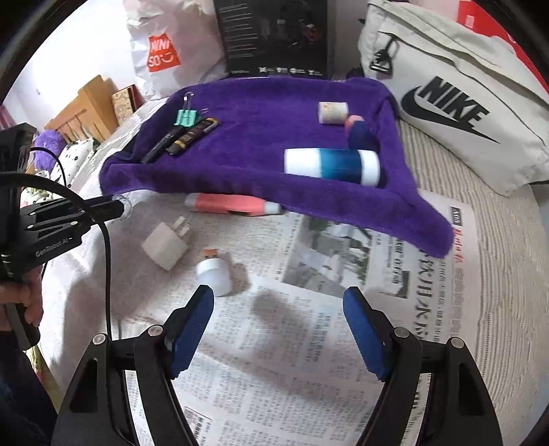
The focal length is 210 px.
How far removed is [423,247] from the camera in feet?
0.475

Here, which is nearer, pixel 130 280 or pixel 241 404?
pixel 241 404

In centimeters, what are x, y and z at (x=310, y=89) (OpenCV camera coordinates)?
(4.5, -20.7, 25.1)

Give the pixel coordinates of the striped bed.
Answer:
[498, 240]

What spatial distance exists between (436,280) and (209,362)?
0.185 m

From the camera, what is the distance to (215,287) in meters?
0.141

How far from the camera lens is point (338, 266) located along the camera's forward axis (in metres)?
0.154

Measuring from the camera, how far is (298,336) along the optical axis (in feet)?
0.428

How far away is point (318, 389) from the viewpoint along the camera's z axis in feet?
0.355

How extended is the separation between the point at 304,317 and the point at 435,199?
0.169 meters

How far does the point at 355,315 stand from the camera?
95mm

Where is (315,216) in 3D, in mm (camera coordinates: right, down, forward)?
(30, -14, 174)

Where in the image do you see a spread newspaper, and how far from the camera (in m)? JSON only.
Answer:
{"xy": [309, 343], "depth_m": 0.127}

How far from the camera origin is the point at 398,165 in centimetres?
15.5

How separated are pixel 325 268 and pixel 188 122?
0.272m

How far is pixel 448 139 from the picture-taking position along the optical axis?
0.193 m

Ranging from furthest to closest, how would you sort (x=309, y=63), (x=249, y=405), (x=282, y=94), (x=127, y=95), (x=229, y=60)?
(x=127, y=95) → (x=229, y=60) → (x=309, y=63) → (x=282, y=94) → (x=249, y=405)

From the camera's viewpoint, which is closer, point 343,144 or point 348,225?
point 348,225

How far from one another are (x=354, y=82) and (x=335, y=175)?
205mm
